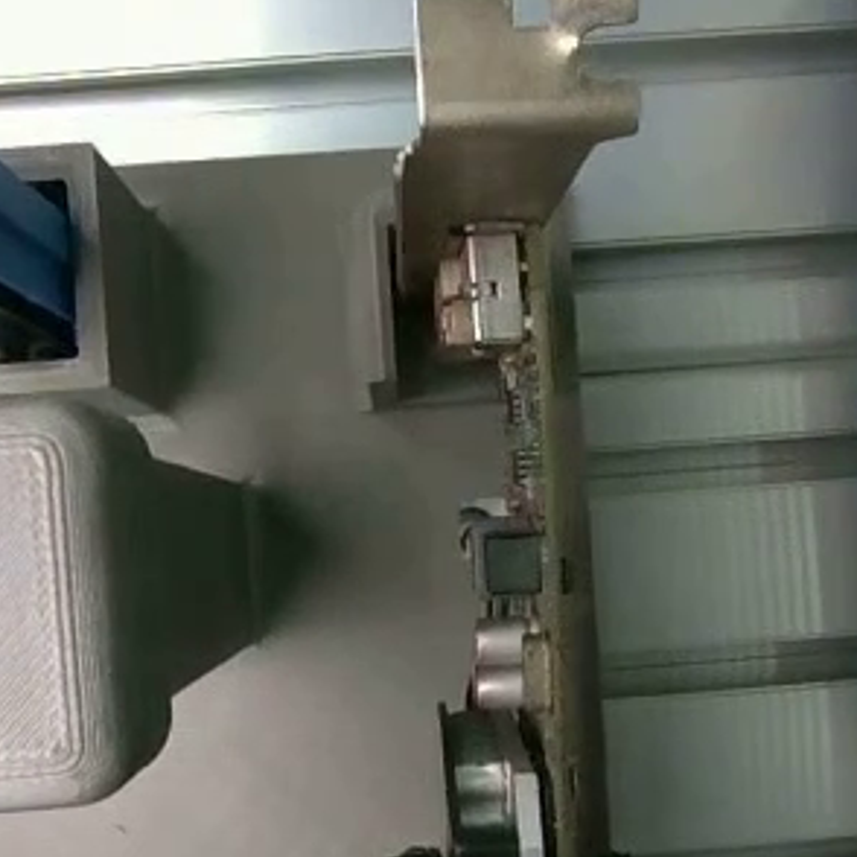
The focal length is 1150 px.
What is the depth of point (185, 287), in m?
0.215
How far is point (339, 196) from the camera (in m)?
0.217
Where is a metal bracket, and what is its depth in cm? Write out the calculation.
Location: (514, 118)
Endpoints: (419, 139), (634, 133)
Size in the image = sqrt((634 - 419)^2 + (139 - 133)^2) = 215 px
Physical size ≈ 1.9 cm
Depth = focal length * physical size / size in the image = 1150 * 1.9 / 215 = 10.2 cm
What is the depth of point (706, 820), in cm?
22.5
